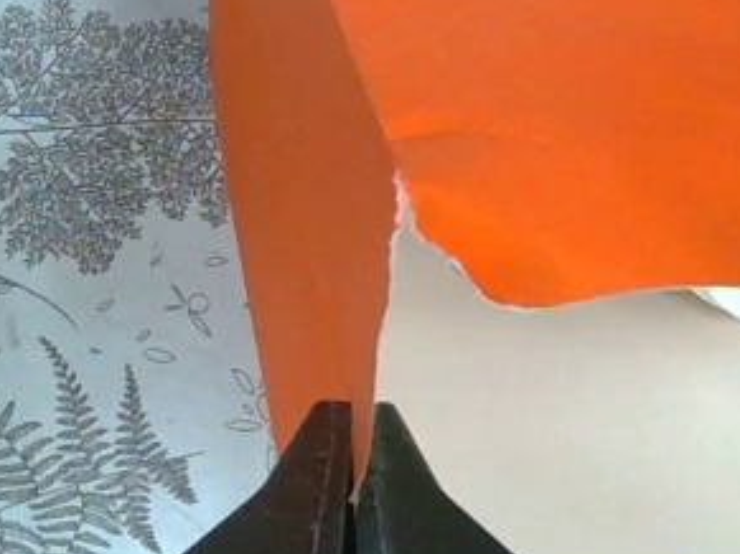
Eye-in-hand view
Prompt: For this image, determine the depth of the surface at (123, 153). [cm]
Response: Its depth is about 35.7 cm.

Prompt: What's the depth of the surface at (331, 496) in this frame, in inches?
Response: Somewhere near 4.2 in.

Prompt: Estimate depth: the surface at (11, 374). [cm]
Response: Depth: 34.5 cm.

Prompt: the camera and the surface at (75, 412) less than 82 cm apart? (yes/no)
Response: yes

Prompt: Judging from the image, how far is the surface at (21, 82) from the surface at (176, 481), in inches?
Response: It's about 5.4 in.

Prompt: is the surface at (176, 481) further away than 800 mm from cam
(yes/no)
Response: no

